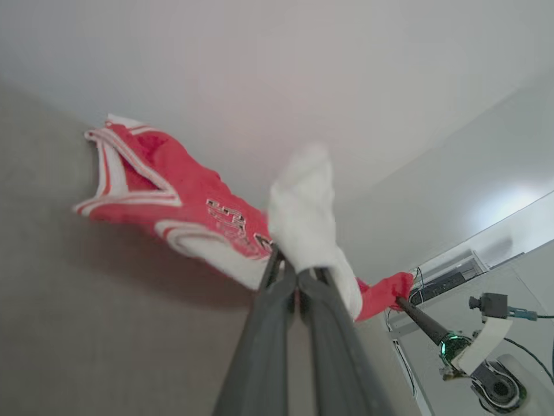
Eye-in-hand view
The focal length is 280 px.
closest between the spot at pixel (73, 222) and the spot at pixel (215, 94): The spot at pixel (73, 222)
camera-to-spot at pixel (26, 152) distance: 21 cm
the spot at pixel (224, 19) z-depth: 34 cm
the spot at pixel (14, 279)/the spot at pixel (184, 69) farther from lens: The spot at pixel (184, 69)
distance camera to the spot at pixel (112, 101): 39 cm
